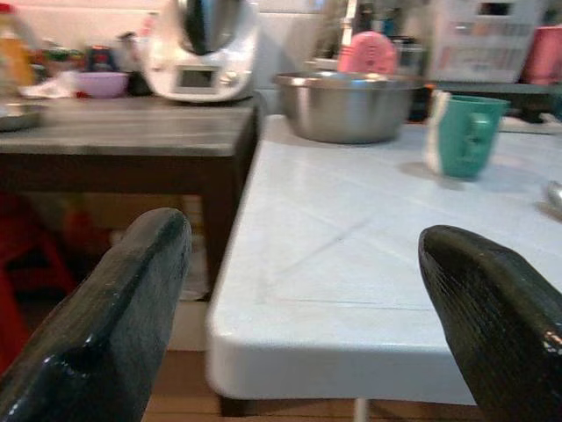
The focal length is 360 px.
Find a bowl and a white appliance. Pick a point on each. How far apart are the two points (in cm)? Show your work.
Bowl: at (98, 83), depth ≈ 99.2 cm
White appliance: at (202, 47), depth ≈ 91.7 cm
Gap in the image plane ≈ 31.5 cm
Depth gap = 99.2 − 91.7 = 7.5 cm
Distance = √(gap in the image plane² + depth gap²) = √(31.5² + 7.5²) = 32.4 cm
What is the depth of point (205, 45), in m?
0.91
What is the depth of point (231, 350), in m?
0.20
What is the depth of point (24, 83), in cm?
100.4
